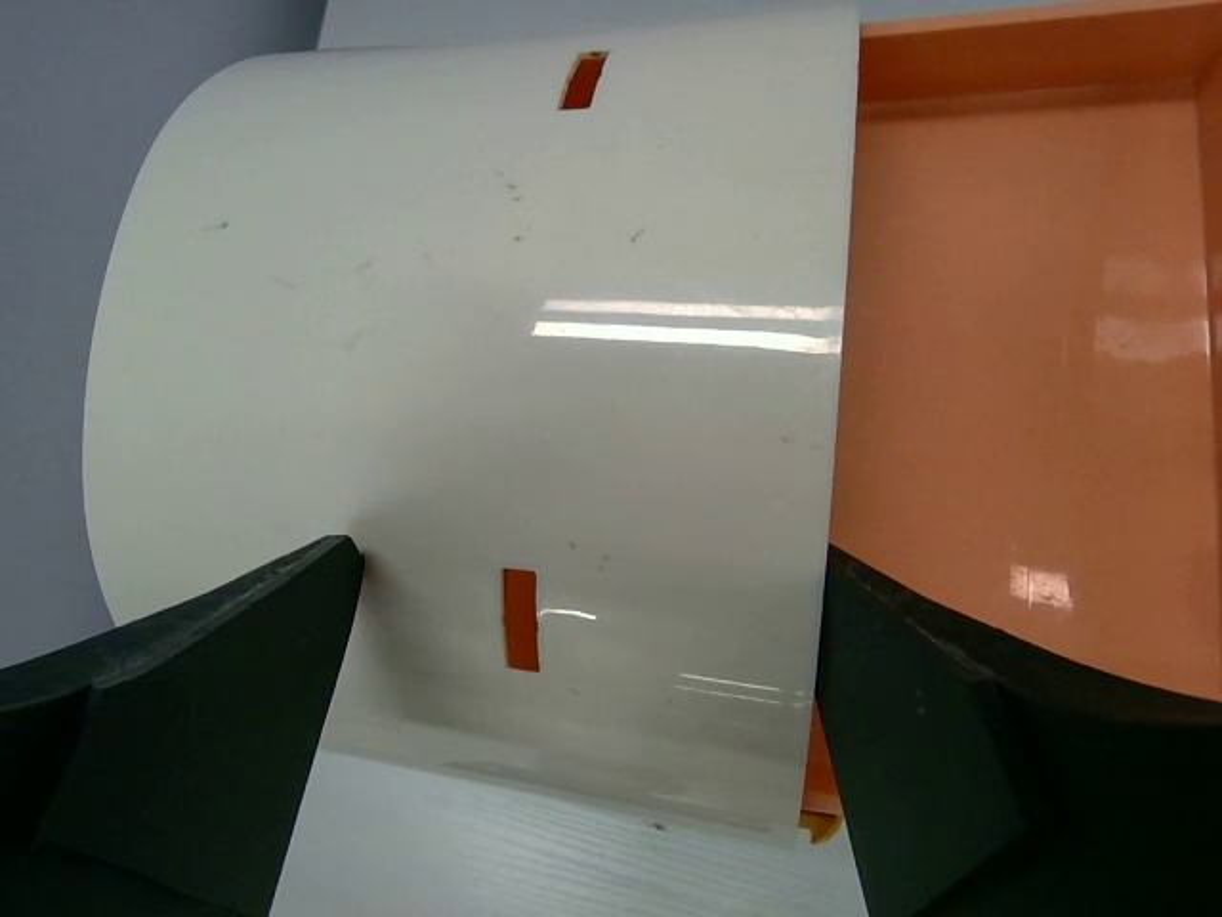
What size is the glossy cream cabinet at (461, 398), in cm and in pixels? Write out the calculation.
True size ≈ 16.2 cm
Endpoints: (435, 769), (486, 49)
Apparent size = √((486 − 435)² + (769 − 49)²) = 722 px
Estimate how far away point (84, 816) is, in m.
0.07
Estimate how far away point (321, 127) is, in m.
0.16
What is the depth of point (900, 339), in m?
0.19
